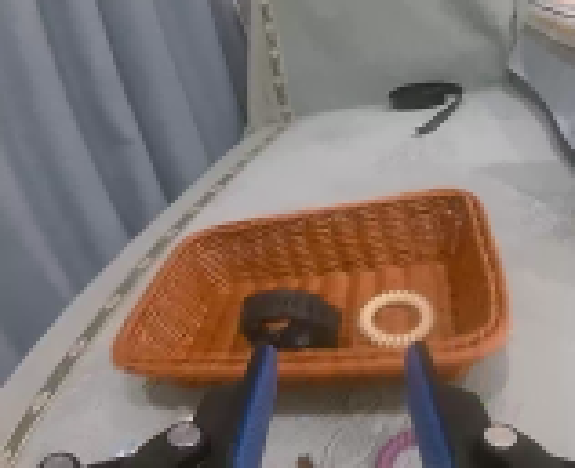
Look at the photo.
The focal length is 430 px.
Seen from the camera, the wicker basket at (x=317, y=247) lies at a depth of 40.4 cm.
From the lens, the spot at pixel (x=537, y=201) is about 43.9 cm away.
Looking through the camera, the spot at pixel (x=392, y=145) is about 71.5 cm away.
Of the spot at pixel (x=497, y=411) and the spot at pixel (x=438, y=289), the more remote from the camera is the spot at pixel (x=438, y=289).
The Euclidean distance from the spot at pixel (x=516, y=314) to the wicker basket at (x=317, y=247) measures 19.0 cm.
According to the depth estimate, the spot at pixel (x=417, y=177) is 56.9 cm from the camera.
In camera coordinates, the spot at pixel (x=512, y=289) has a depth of 32.5 cm.
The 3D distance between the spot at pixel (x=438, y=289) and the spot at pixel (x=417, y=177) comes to 27.2 cm.
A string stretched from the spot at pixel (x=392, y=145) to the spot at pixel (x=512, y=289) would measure 43.9 cm.
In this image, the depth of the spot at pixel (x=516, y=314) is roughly 30.0 cm.
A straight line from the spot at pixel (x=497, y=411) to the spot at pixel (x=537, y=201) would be 30.2 cm long.
